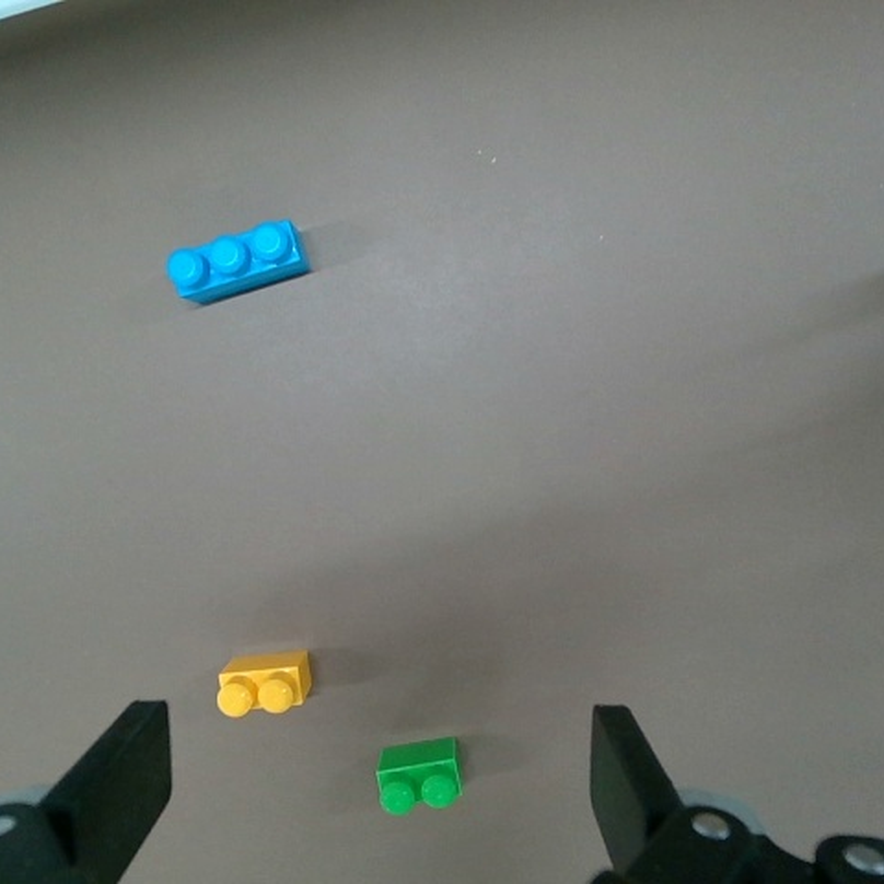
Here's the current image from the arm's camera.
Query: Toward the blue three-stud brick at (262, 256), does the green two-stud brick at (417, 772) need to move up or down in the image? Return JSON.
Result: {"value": "up"}
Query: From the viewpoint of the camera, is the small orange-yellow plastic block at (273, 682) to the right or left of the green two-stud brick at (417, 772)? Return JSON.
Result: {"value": "left"}
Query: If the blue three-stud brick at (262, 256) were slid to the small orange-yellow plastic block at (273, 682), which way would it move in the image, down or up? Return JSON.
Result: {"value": "down"}
